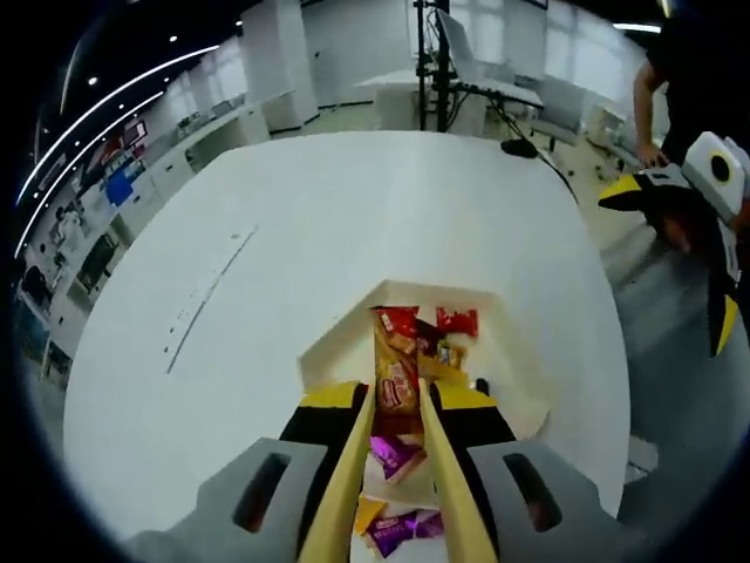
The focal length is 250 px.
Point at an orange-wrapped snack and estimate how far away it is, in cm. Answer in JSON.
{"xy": [396, 387], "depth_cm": 13.0}
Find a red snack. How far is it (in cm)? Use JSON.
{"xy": [451, 321], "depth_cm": 23.1}
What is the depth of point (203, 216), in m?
0.450
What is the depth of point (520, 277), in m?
0.279
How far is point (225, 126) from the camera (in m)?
1.908
